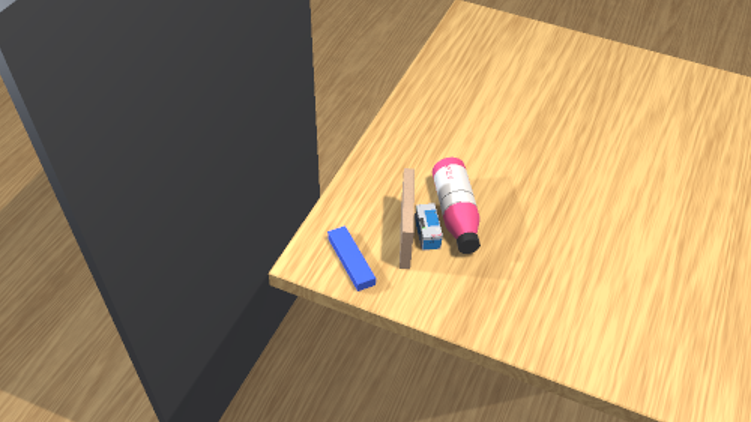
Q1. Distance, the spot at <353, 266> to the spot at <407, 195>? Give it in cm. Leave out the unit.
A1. 11.7

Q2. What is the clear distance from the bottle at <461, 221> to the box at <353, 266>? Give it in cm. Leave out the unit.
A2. 12.0

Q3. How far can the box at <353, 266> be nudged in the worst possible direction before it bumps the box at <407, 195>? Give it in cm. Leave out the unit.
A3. 4.1

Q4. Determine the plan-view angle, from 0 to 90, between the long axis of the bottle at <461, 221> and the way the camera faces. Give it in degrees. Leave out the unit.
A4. 9

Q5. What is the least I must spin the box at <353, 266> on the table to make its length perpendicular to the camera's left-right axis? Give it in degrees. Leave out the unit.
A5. 27

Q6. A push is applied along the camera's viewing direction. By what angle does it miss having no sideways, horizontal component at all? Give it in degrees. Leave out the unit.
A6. 43

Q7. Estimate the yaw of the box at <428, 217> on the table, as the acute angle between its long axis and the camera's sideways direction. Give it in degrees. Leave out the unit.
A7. 82

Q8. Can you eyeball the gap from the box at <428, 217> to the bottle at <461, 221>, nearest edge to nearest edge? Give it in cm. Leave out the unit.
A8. 0.9

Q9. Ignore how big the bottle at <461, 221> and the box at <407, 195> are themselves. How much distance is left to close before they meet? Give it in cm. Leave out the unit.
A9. 3.7

